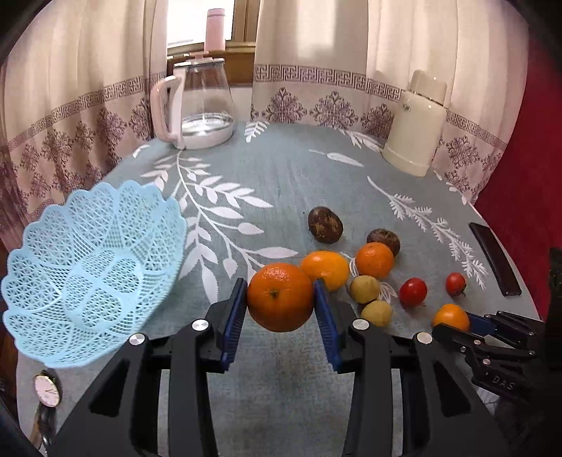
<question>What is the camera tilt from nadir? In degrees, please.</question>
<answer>46</answer>
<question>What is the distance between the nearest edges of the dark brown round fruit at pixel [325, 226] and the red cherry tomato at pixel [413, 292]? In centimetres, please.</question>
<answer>8.6</answer>
